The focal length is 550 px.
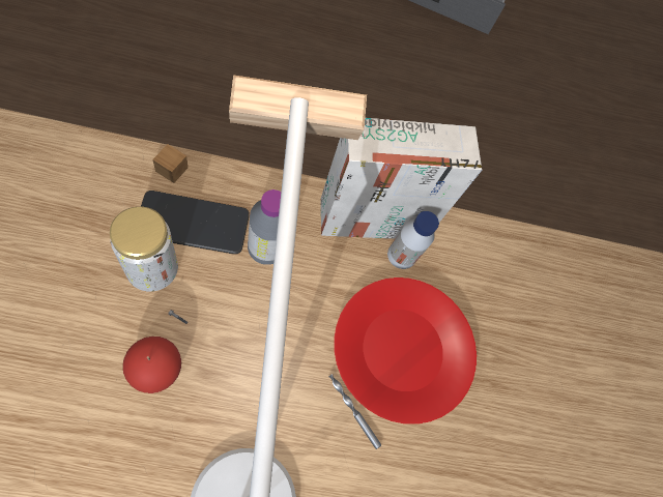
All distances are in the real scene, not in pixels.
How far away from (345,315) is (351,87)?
145.9cm

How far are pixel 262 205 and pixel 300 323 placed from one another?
0.185 m

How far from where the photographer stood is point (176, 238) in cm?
74.6

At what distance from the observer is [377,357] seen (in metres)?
0.733

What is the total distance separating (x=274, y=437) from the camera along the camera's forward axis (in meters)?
0.328

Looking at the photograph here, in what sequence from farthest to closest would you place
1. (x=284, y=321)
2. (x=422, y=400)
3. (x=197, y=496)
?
(x=422, y=400) → (x=197, y=496) → (x=284, y=321)

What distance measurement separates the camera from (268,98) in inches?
14.16

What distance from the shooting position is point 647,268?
2.846 feet

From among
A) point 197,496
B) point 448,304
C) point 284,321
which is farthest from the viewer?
point 448,304

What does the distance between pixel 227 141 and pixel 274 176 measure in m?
1.092

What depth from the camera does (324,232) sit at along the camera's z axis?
2.567 feet

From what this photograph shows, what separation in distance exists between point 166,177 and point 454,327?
1.505 ft

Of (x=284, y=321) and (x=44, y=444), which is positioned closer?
(x=284, y=321)

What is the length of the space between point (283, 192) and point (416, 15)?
211.6 centimetres

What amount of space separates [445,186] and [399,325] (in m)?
0.207

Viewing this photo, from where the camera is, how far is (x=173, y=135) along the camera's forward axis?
71.66 inches

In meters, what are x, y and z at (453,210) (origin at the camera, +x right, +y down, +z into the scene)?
(0.188, -0.058, 0.848)

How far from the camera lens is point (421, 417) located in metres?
0.699

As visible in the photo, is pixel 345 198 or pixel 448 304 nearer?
pixel 345 198

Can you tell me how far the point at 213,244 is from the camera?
0.751 metres

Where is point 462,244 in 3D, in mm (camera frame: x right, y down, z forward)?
(198, -5, 827)

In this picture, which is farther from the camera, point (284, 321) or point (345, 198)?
point (345, 198)

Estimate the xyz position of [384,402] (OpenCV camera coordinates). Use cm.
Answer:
(6.9, 19.8, 70.4)
